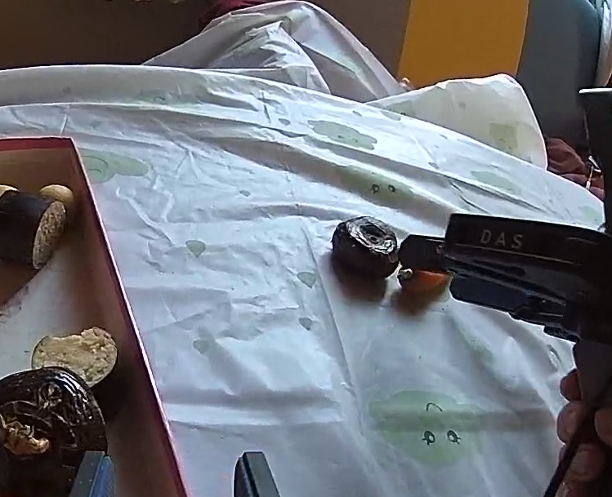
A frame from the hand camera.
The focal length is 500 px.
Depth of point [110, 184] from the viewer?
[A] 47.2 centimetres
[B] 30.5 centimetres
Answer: [B]
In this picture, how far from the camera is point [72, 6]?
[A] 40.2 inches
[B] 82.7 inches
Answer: [A]
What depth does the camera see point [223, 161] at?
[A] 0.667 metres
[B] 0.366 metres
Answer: [B]
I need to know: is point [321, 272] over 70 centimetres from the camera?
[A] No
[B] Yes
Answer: [A]
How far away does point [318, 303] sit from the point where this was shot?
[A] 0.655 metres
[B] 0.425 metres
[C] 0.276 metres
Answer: [C]
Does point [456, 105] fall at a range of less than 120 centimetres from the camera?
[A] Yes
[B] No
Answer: [A]
